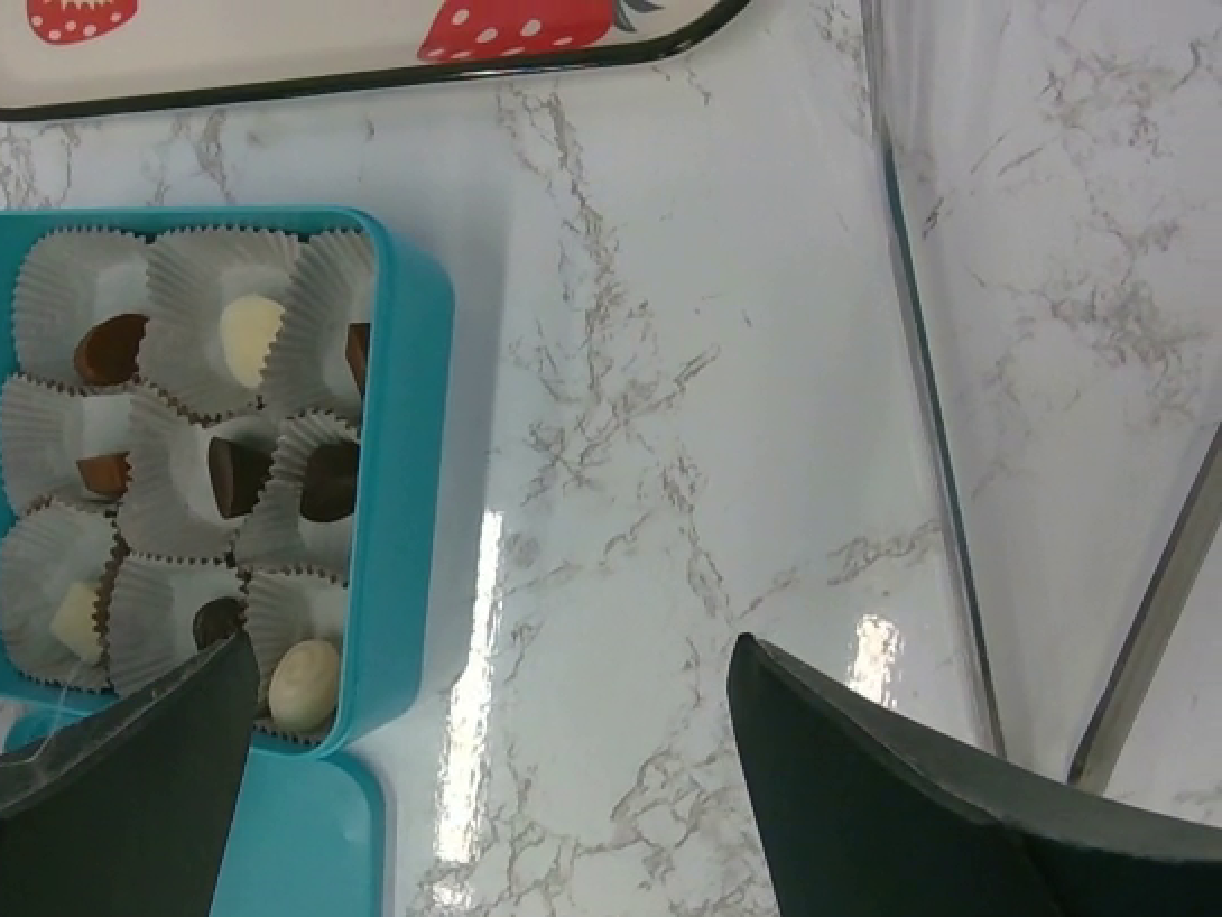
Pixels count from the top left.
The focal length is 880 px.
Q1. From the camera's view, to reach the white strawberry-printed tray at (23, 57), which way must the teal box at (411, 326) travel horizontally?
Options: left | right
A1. left

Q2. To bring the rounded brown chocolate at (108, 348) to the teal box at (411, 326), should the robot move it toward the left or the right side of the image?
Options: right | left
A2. right

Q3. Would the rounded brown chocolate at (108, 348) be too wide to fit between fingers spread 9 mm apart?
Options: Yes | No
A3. Yes

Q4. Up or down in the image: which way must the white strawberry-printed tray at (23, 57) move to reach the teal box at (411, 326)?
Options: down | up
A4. down

